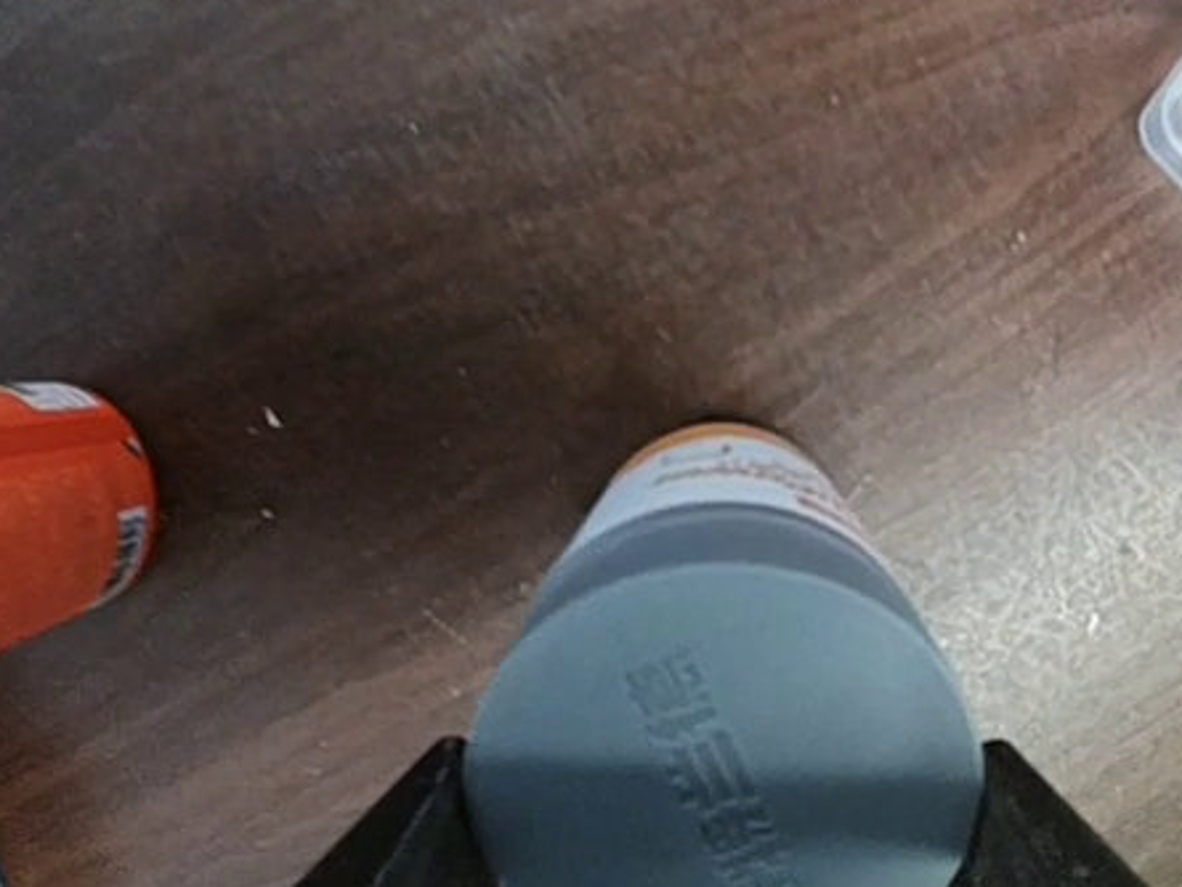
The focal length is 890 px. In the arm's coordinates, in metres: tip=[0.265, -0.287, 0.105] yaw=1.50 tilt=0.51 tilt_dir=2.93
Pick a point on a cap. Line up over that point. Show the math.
Cap: at (731, 723)
Spot straight below the gripper: (724, 790)
Offset right in the picture ≈ 0.000 m
Offset up in the picture ≈ 0.015 m
Picture right, in the arm's axes = (cos(yaw), sin(yaw)) = (cos(1.50), sin(1.50)) = (0.071, 0.997)
Picture up, in the arm's axes = (-sin(yaw), cos(yaw)) = (-0.997, 0.071)
Move = offset right · picture right + offset up · picture up = 0.000 · (0.071, 0.997) + 0.015 · (-0.997, 0.071) = (-0.015, 0.001) m
New position = tip + move = (0.265, -0.287) + (-0.015, 0.001) = (0.250, -0.286) m
Length of the move = √((-0.015)² + 0.001²) = 0.015 m
Lined up already (within 0.02 m)? 0.015 < 0.02, so yes
